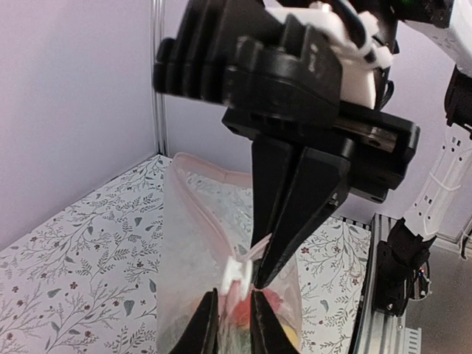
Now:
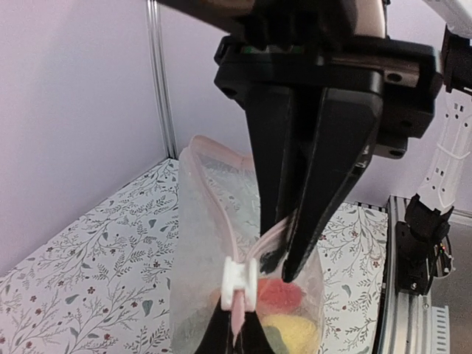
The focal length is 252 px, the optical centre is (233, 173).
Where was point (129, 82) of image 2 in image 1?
[126, 75]
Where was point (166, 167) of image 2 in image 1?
[155, 164]
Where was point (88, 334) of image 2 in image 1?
[69, 330]
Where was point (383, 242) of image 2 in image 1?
[364, 260]
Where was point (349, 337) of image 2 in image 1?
[323, 351]
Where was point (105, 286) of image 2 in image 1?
[88, 282]
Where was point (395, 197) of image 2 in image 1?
[380, 215]
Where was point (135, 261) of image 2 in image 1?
[118, 259]
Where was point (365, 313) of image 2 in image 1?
[340, 329]
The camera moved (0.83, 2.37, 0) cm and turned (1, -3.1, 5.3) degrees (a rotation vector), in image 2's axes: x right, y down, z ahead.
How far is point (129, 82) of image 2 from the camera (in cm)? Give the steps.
In image 1: (126, 75)
Lens distortion: too large to triangulate
Estimated depth ≈ 66.8 cm
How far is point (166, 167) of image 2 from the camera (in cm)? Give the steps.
In image 1: (155, 164)
Lens distortion: small
Corrected for the turn = (155, 164) rotated by (-1, 3.1, -5.3) degrees = (169, 175)
Parallax in y = 175 - 167 = 8 px, too small to triangulate
Estimated depth ≈ 79.4 cm
